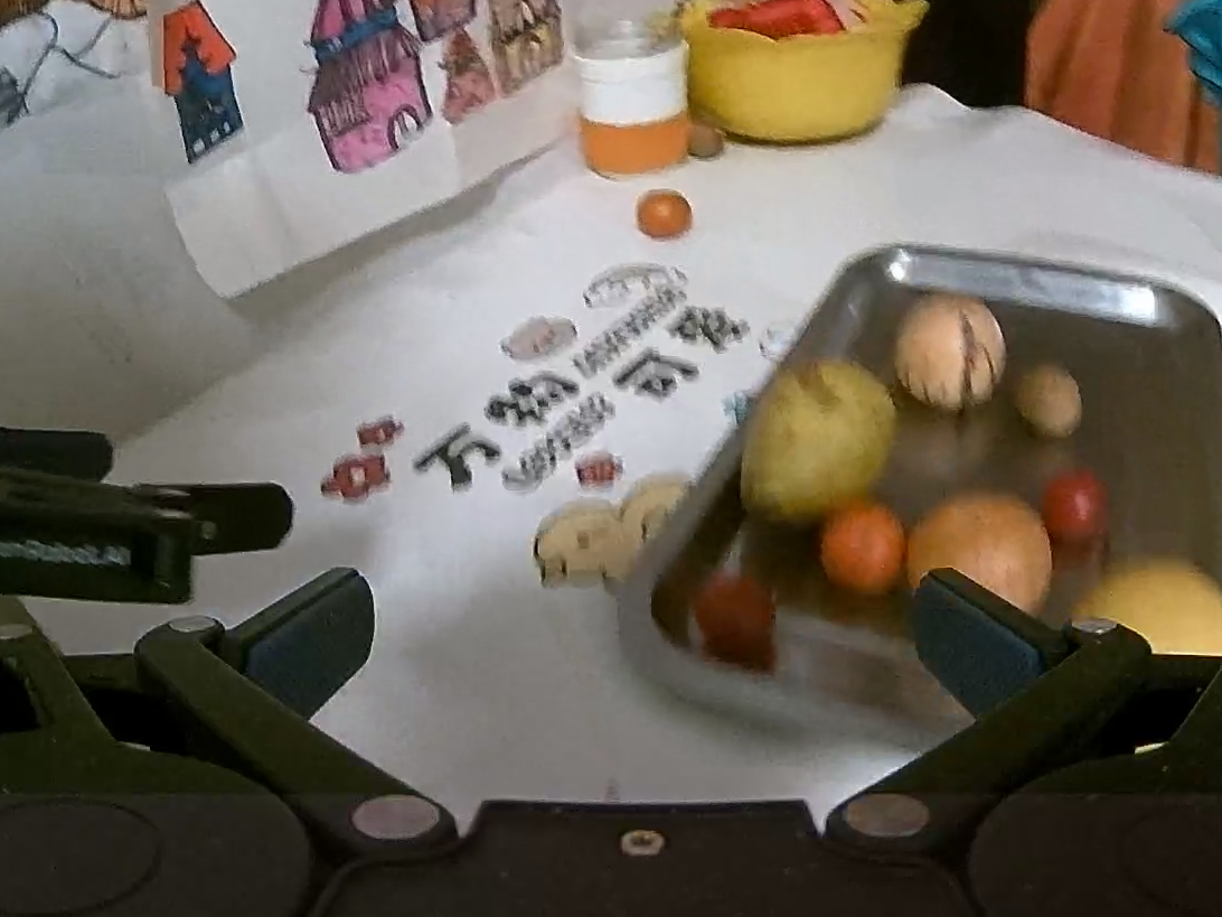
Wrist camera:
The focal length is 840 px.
Which one is more distant from the lens: the large yellow fruit located at (x=823, y=423) or the metal tray located at (x=1139, y=347)?
The metal tray.
distance from camera to the yellow bowl located at (x=798, y=90) (cm)? Round it.
57 cm.
The large yellow fruit located at (x=823, y=423): how wide (cm)? Round it.
5 cm.
